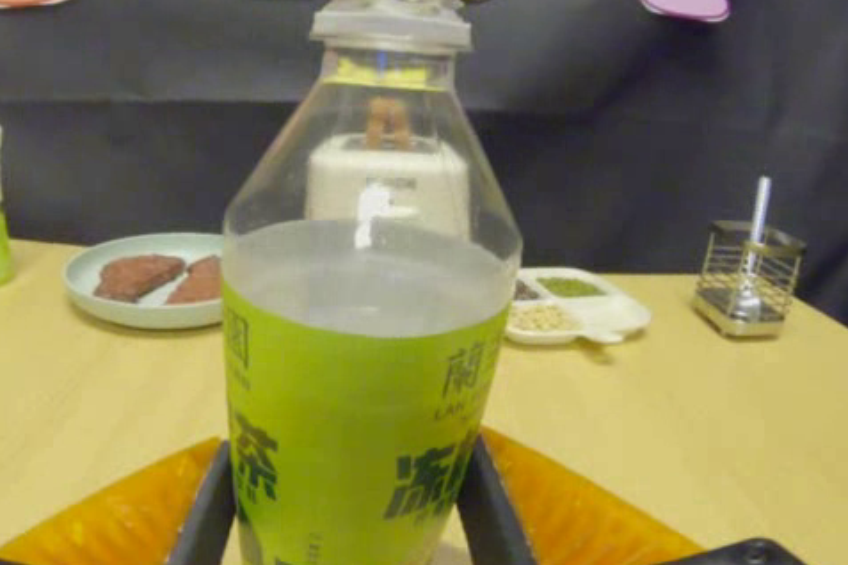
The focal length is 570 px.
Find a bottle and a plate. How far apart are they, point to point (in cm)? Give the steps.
Bottle: pixel (374, 235), depth ≈ 10.1 cm
Plate: pixel (152, 315), depth ≈ 41.9 cm
Difference across the image ≈ 18.0 cm
Depth difference = 41.9 - 10.1 = 31.8 cm
Distance = √(difference across the image² + depth difference²) = √(18.0² + 31.8²) = 36.5 cm
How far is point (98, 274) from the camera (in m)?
0.50
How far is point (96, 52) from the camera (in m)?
0.66
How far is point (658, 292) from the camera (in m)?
0.55
